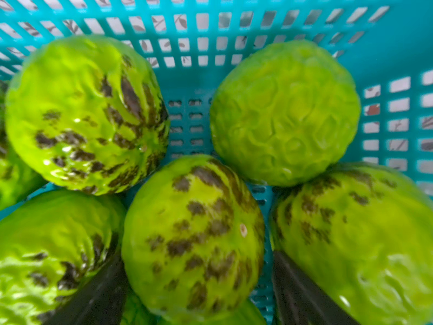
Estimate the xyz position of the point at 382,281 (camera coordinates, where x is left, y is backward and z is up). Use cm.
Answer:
(-6.1, -7.3, -4.1)

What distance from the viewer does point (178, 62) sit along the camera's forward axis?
0.111 metres

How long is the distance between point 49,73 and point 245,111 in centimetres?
7.9

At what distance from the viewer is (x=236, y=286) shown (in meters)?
0.075

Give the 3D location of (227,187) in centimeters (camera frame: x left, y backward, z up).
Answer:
(-0.5, -8.2, -1.0)

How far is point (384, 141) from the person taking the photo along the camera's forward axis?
11.7 centimetres

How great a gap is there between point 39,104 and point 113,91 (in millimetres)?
27

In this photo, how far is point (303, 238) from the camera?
8.7 centimetres

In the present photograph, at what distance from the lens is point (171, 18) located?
0.083 m

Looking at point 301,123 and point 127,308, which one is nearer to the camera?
point 301,123

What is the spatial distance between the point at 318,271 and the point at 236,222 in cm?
4.1

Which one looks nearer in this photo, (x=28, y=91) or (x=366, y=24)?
(x=28, y=91)

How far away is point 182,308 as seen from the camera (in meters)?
0.070

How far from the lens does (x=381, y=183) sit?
85 mm

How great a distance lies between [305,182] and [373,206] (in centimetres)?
2.6

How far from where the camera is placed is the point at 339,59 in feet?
0.418

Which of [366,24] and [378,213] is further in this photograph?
[366,24]

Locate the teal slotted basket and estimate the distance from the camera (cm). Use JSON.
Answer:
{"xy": [407, 83], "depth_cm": 10.6}
